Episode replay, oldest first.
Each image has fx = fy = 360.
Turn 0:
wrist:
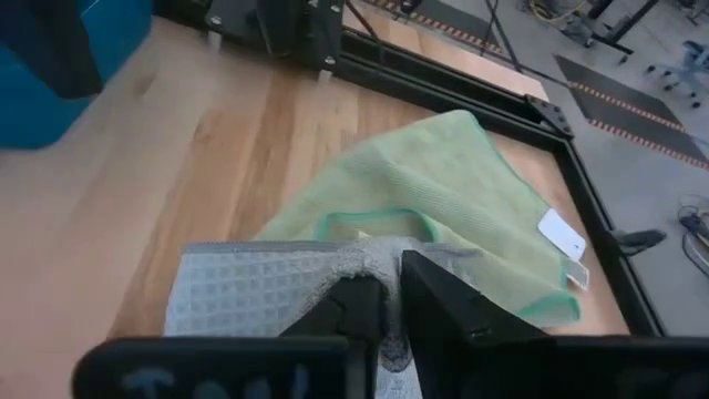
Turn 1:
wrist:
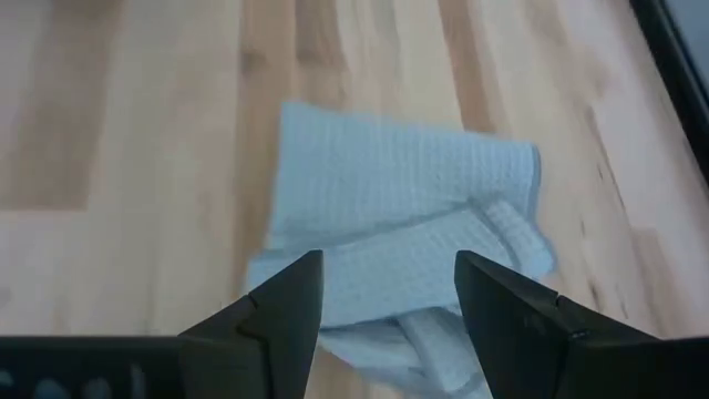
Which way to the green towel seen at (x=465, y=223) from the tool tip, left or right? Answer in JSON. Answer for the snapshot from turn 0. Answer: {"answer": "right"}
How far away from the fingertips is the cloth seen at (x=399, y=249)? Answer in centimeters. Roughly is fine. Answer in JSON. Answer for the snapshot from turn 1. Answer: {"answer_cm": 13}
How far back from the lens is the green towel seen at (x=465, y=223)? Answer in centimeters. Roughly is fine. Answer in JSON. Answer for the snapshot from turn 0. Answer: {"answer_cm": 29}
